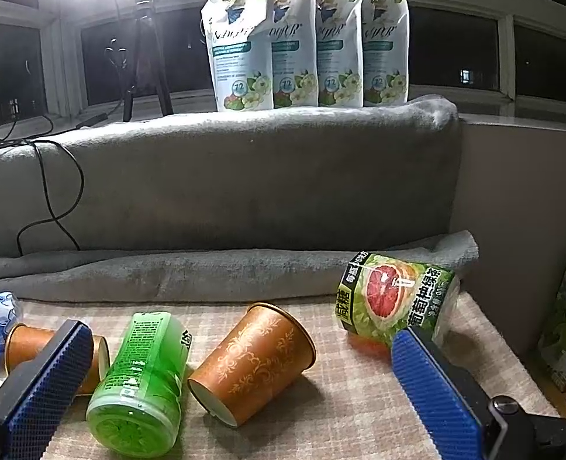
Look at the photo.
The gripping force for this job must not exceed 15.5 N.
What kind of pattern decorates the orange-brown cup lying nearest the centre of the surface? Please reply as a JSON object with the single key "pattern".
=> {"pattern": "floral scrollwork"}
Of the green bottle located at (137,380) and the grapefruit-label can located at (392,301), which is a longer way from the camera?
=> grapefruit-label can
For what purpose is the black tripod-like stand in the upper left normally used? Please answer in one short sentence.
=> It is normally used to support a camera or similar device steadily.
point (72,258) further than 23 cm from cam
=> Yes
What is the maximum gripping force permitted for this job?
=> 15.5 N
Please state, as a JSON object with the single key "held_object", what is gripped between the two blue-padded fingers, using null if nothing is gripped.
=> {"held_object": null}
